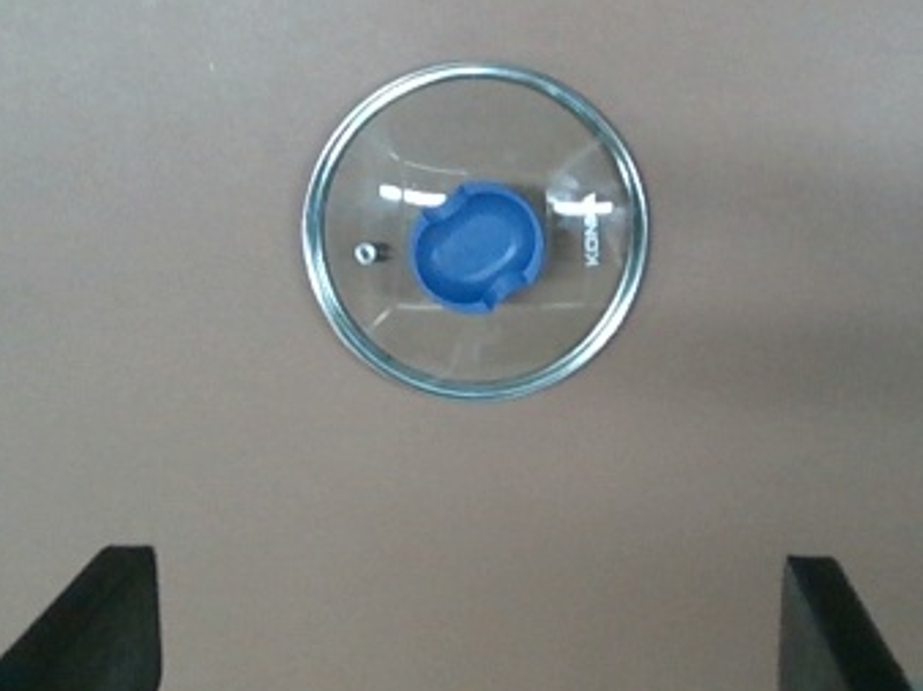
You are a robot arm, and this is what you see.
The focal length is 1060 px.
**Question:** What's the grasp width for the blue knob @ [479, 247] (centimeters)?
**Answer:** I'd put it at 6.2 centimeters.

